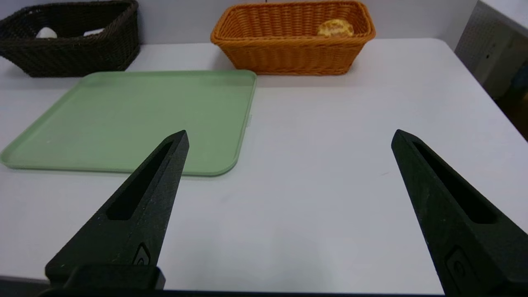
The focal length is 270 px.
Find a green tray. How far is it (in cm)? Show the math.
Position in the image: (103, 127)
Edge pixels: (33, 122), (246, 122)
Size in the image = 246 - 33 = 213 px
True size: about 38.2 cm
Depth = focal length * true size / size in the image = 270 * 38.2 / 213 = 48.4 cm
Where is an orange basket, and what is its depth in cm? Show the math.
Position in the image: (268, 40)
Edge pixels: (210, 37), (373, 37)
Size in the image = 373 - 210 = 163 px
True size: about 28.1 cm
Depth = focal length * true size / size in the image = 270 * 28.1 / 163 = 46.5 cm
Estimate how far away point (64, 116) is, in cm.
49.1
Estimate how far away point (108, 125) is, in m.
0.46
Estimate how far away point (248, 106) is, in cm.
46.6
